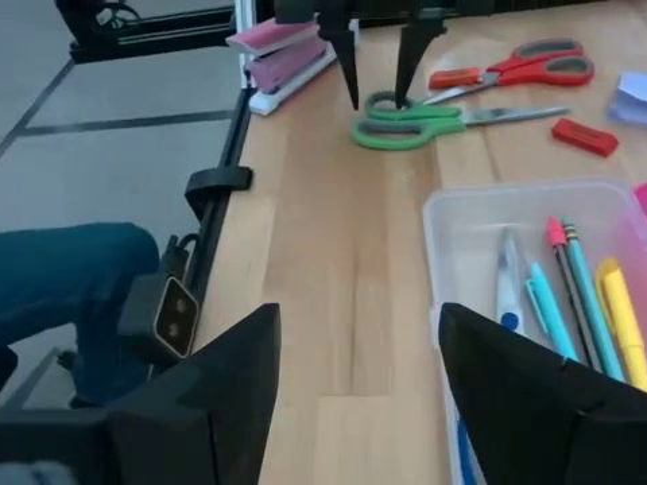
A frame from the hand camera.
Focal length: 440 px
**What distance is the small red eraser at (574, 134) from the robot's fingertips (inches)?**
13.7 inches

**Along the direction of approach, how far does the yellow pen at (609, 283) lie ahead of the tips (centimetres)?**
14.6 centimetres

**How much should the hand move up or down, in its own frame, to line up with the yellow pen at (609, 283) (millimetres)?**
60 millimetres down

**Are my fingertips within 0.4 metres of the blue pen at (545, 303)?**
yes

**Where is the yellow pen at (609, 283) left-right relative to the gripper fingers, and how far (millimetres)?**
169 millimetres right

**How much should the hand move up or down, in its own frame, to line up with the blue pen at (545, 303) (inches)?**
3.0 inches down

